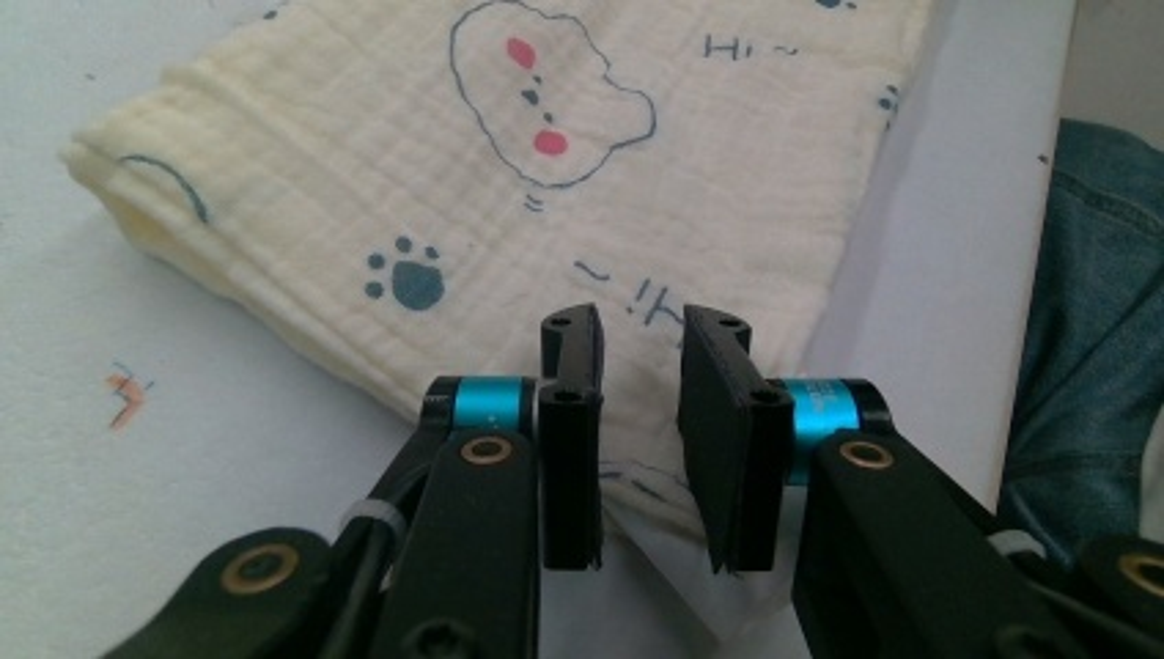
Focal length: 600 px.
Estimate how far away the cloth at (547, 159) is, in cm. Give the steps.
True size ~ 13.2 cm
Opposite edges: (237, 33), (832, 275)
Size in pixels = sqrt((832 - 237)**2 + (275 - 33)**2) = 642 px
Distance = focal length * true size / size in pixels = 600 * 13.2 / 642 = 12.3 cm
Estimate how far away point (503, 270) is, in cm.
11.4
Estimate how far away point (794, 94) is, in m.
0.17
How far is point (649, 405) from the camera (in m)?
0.10
